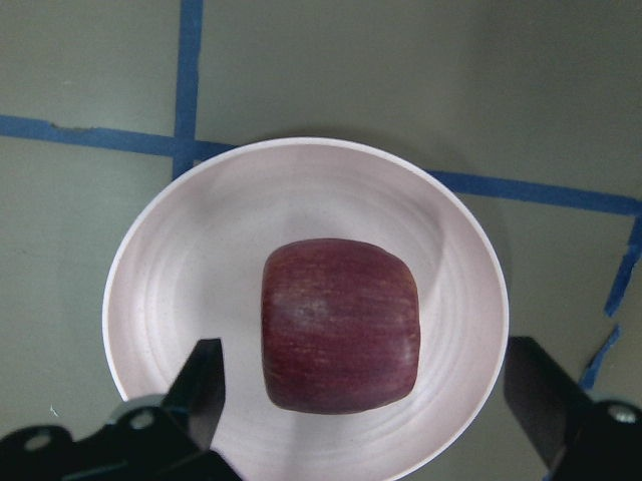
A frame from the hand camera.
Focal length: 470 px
Question: In this picture, how far from the camera is the surface at (112, 104)? Use inches. Answer in JSON.
Answer: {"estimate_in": 8.6}

Question: So how much further back is the surface at (393, 225) than the surface at (347, 387), then? Use inches. Answer in JSON.
Answer: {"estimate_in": 2.2}

Question: The surface at (67, 222) — depth? Use inches. Answer in JSON.
Answer: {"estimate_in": 9.2}

Question: Say the depth of the surface at (351, 355). Use inches. Answer in JSON.
Answer: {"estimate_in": 6.8}

Question: What's the length of the vector from the surface at (67, 222) to the surface at (347, 387)? Use inches. Answer in JSON.
Answer: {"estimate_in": 6.4}

